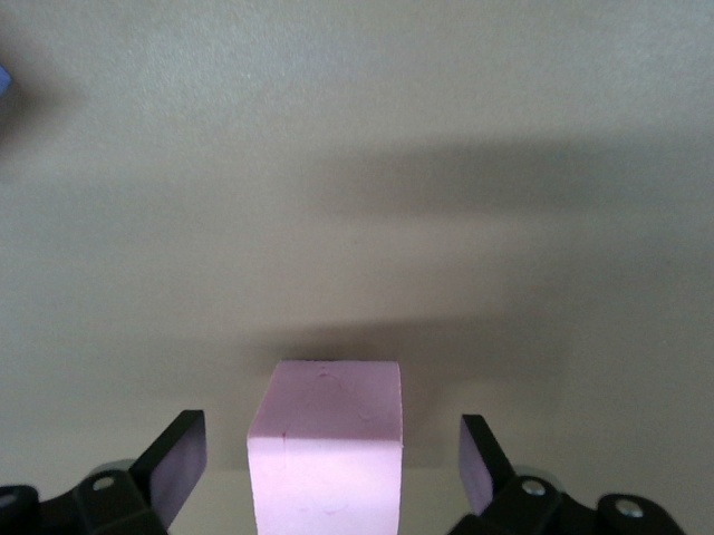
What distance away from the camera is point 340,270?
21.1 cm

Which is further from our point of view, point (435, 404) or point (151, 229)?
point (435, 404)

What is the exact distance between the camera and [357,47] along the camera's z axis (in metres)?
0.178

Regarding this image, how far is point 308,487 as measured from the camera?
0.182 meters

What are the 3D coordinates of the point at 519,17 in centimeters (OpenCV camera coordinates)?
(6.4, -10.2, 17.2)

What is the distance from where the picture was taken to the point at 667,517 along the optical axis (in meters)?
0.095

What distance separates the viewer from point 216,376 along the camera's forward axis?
0.769 ft

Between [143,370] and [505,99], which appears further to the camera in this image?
[143,370]

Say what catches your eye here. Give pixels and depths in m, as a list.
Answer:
- cube (327, 446): 0.175 m

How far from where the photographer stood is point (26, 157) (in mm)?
198

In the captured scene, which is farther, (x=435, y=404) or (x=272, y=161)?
(x=435, y=404)

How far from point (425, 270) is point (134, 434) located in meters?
0.193

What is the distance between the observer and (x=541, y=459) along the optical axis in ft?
0.801

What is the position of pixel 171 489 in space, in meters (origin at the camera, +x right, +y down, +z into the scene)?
(-0.054, 0.063, 0.123)

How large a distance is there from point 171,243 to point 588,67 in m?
0.202

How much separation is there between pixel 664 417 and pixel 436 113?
0.665 ft

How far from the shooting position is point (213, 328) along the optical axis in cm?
22.4

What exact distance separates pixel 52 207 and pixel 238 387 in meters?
0.128
